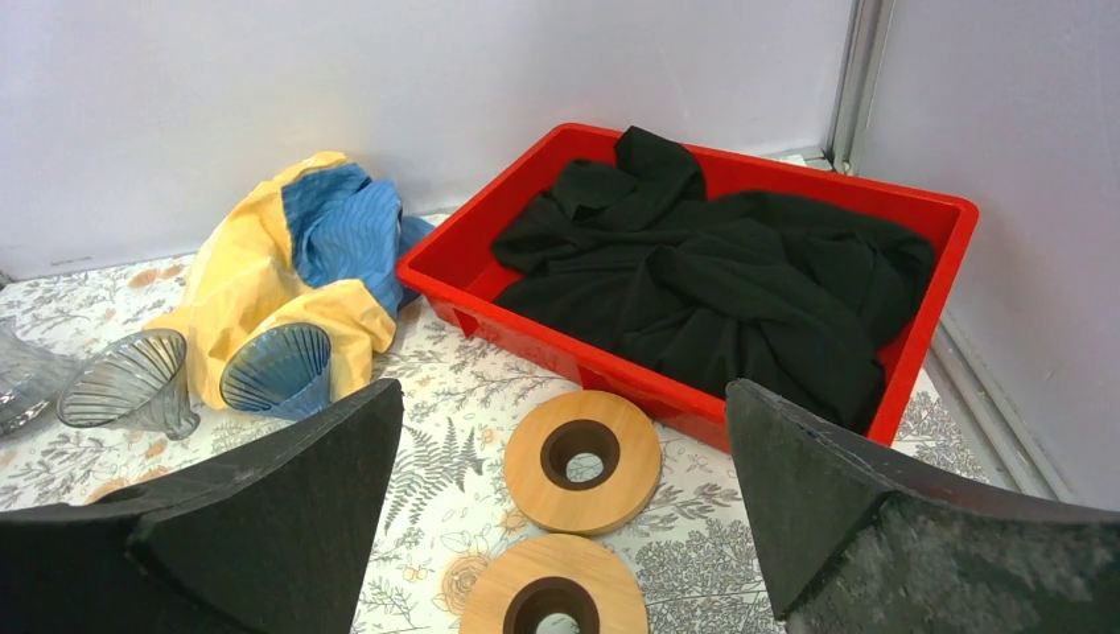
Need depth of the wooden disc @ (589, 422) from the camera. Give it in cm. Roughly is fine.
approx. 45 centimetres
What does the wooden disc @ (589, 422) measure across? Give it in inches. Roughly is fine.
approx. 5 inches
